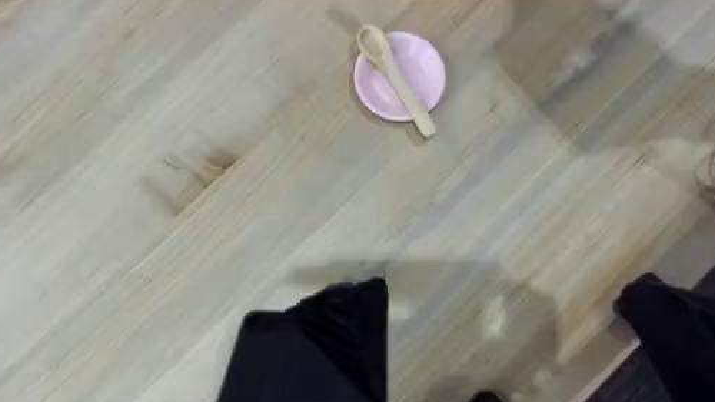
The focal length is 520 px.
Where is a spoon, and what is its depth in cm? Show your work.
Position in the image: (369, 37)
Edges: (363, 26), (424, 136)
Size in pixels = sqrt((424 - 363)^2 + (136 - 26)^2) = 126 px
Actual size ≈ 11.3 cm
Distance from the camera = focal length * actual size / size in pixels = 520 * 11.3 / 126 = 46.6 cm
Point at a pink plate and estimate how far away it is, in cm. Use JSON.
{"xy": [419, 62], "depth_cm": 45.5}
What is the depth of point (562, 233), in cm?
45.8
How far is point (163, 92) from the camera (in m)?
0.45
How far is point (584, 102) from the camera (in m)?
0.47
